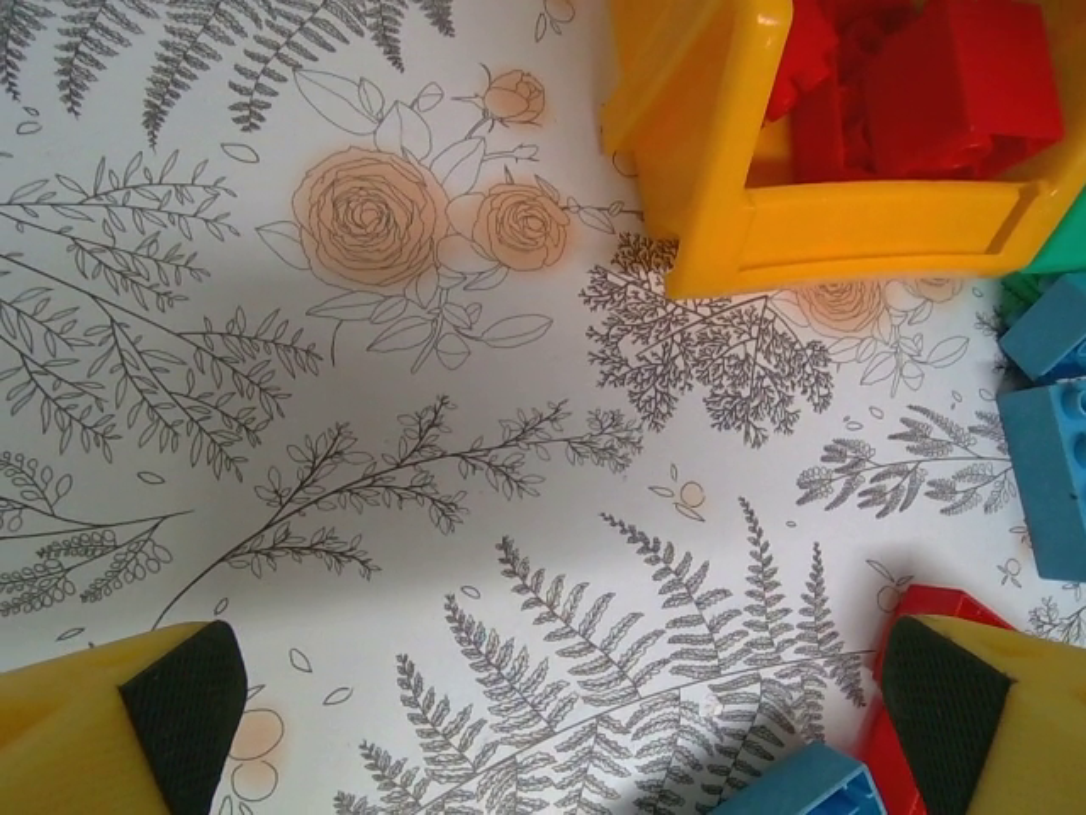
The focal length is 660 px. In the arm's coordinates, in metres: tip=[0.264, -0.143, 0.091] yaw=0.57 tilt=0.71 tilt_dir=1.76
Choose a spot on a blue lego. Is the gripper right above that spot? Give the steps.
Blue lego: pixel (1042, 416)
Going straight down, the gripper lands at: (467, 602)
Offset right in the picture ≈ 0.184 m
Offset up in the picture ≈ 0.050 m
Picture right, in the arm's axes = (cos(yaw), sin(yaw)) = (cos(0.57), sin(0.57)) = (0.842, 0.540)
Picture up, in the arm's axes = (-sin(yaw), cos(yaw)) = (-0.540, 0.842)
Move = offset right × picture right + offset up × picture up = 0.184 × (0.842, 0.540) + 0.050 × (-0.540, 0.842) = (0.128, 0.141) m
Goal = tip + move = (0.264, -0.143) + (0.128, 0.141) = (0.392, -0.002) m
Distance to move = √(0.128² + 0.141²) = 0.190 m
Lined up (within 0.02 m)? 0.190 ≥ 0.02, so no
